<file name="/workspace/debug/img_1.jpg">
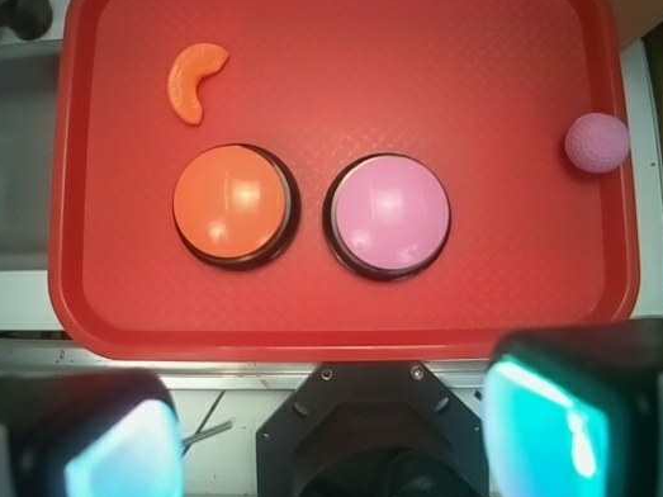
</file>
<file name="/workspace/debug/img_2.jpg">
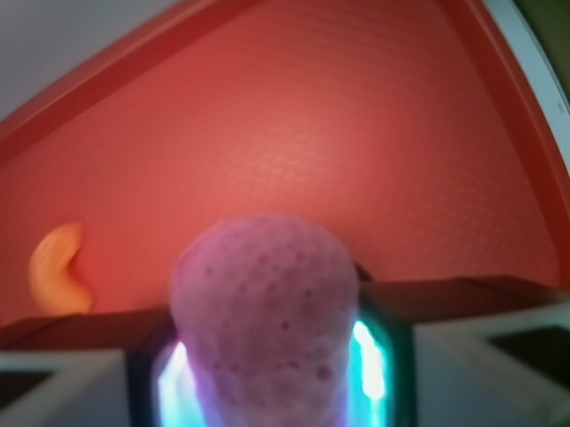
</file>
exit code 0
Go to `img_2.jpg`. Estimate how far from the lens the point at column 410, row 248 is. 20.3 cm.
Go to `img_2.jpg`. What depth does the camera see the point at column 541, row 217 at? 20.0 cm.
